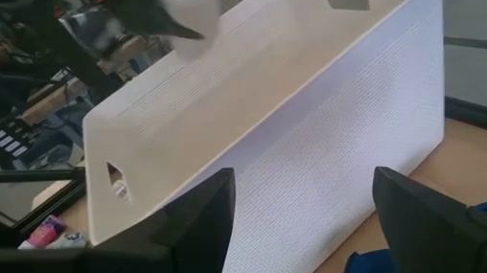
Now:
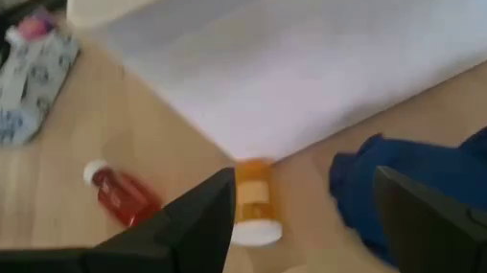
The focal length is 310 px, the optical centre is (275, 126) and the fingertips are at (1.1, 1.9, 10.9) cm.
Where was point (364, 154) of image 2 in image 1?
out of view
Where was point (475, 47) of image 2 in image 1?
[410, 150]
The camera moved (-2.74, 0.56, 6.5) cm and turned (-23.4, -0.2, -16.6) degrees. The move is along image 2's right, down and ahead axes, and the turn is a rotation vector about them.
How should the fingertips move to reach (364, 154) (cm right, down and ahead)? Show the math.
Match in image 1: out of view, so can't triangulate
Depth by eye ≈ 24.2 cm
Right of the camera = (x − centre x) × depth / focal length = (364 − 275) × 24.2 / 310 = 6.9 cm
Down from the camera = (y − centre y) × depth / focal length = (154 − 126) × 24.2 / 310 = 2.2 cm
From the fingertips = (right, down, depth) − fingertips = (6.9, 2.2, 24.2) − (1.1, 1.9, 10.9) = (5.8, 0.3, 13.3) cm
Between the fingers? no
